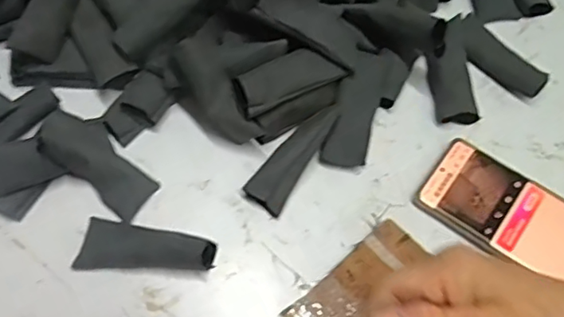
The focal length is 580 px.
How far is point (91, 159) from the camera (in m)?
0.468
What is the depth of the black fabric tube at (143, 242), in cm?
45.3
